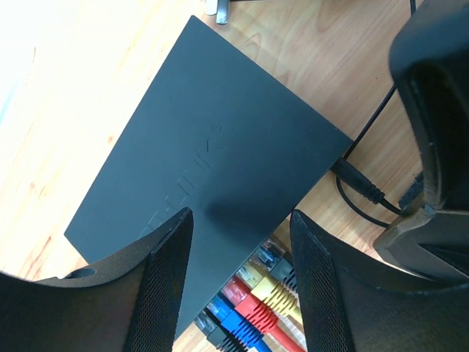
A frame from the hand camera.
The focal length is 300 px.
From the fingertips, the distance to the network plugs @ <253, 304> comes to 5.2 centimetres.
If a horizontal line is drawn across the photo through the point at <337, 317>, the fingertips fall above it.
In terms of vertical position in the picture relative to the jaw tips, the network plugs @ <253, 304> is further down.
